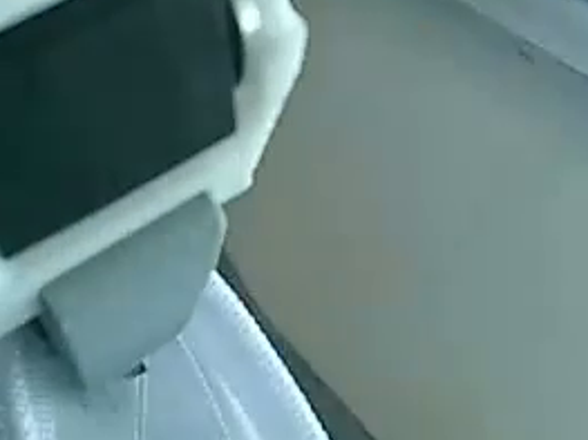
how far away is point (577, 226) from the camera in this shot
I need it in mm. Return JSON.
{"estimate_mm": 614}
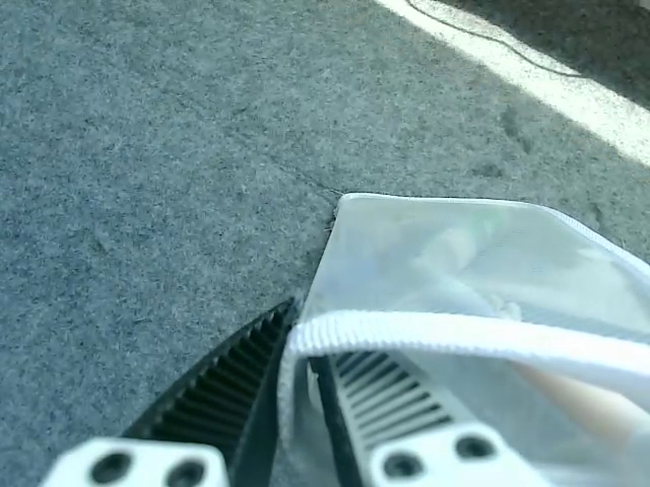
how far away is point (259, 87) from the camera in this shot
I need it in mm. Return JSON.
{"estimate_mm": 328}
